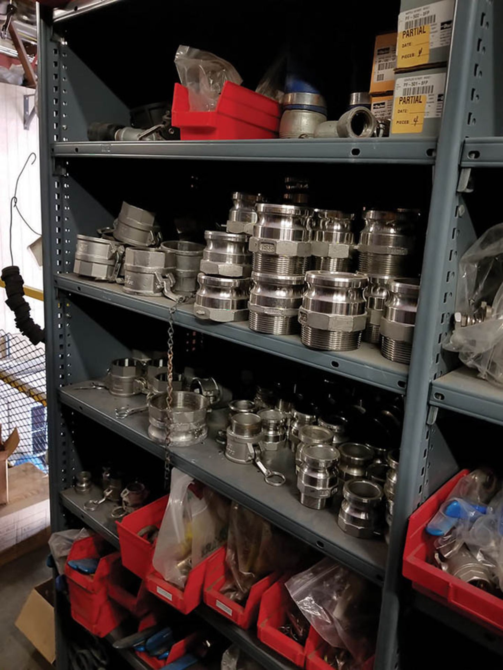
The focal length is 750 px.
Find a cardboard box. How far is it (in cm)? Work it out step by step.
Pixel: (39, 619)
Opposite edges: (38, 585), (48, 662)
Span in the image = √((48 - 38)² + (662 - 585)²) = 78 px
Physical span ≈ 27.7 cm
Depth = focal length · physical span / span in the image = 750 · 27.7 / 78 = 266.3 cm
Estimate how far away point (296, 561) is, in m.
1.825
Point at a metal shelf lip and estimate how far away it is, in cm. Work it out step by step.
Pixel: (265, 150)
Opposite edges: (51, 148), (434, 150)
Span in the image = √((434 - 51)² + (150 - 148)²) = 383 px
Physical span ≈ 77.8 cm
Depth = focal length · physical span / span in the image = 750 · 77.8 / 383 = 152.3 cm
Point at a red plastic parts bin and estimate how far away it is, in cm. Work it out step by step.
Pixel: (227, 116)
Opposite edges: (171, 114), (280, 116)
Span in the image = √((280 - 171)² + (116 - 114)²) = 109 px
Physical span ≈ 25.0 cm
Depth = focal length · physical span / span in the image = 750 · 25.0 / 109 = 172.0 cm
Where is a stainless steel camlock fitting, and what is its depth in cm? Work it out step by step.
Pixel: (399, 319)
Opposite edges: (393, 360), (404, 278)
Span in the image = √((404 - 393)² + (360 - 278)²) = 83 px
Physical span ≈ 16.0 cm
Depth = focal length · physical span / span in the image = 750 · 16.0 / 83 = 144.6 cm
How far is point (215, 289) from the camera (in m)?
1.715
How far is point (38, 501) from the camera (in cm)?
315.4
